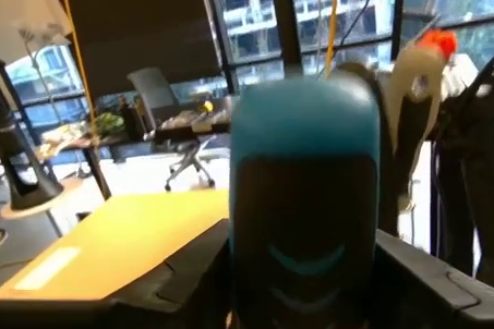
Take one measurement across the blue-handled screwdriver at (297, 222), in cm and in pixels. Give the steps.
Real span: about 3.3 cm
Edges: (231, 222), (376, 222)
Apparent span = 376 - 231 = 145 px
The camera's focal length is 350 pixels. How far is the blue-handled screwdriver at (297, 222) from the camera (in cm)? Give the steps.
Depth = focal length * real span / apparent span = 350 * 3.3 / 145 = 8.0 cm
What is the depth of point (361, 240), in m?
0.08
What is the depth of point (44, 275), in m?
1.01
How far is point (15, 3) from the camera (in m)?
3.41
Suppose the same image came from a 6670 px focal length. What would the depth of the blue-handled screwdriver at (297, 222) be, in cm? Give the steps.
Depth = focal length * real span / apparent span = 6670 * 3.3 / 145 = 151.8 cm
